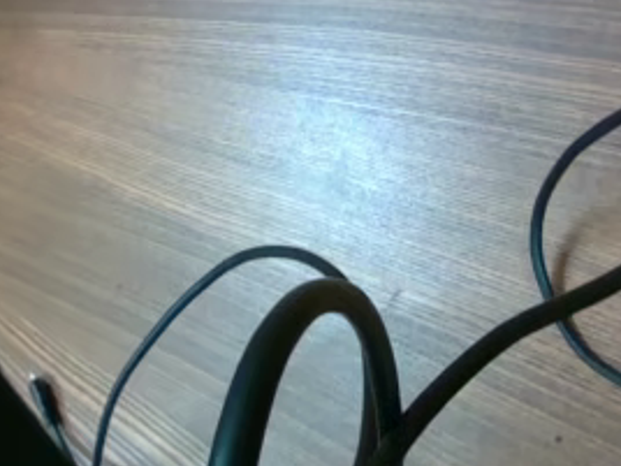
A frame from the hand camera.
Can you measure the surface at (x=524, y=311) to the surface at (x=462, y=177)?

0.082 m.

Estimate depth: the surface at (x=392, y=168).

0.436 m.

The surface at (x=385, y=17) to the surface at (x=158, y=448), how far?

0.302 m.

Give the 3D distance separating the surface at (x=448, y=411) and the surface at (x=480, y=79).

0.176 m.

What's the depth to the surface at (x=448, y=411)?

0.387 m.

Hey, which is nearer the camera, the surface at (x=524, y=311) or the surface at (x=158, y=448)?

The surface at (x=524, y=311).

